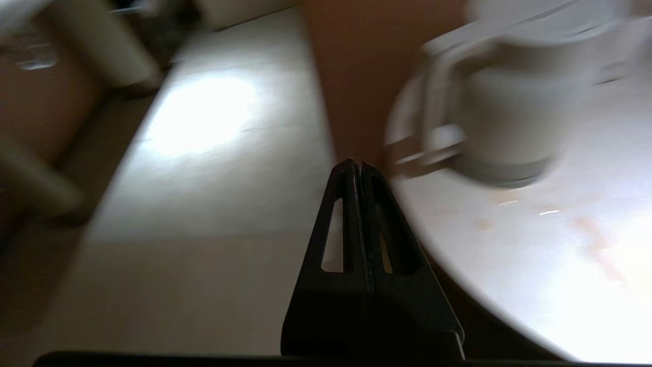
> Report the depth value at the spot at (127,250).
144.0 cm
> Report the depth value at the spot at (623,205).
37.4 cm
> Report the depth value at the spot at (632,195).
38.0 cm
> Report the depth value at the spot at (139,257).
140.4 cm
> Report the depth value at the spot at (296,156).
160.2 cm
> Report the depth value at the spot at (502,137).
35.0 cm
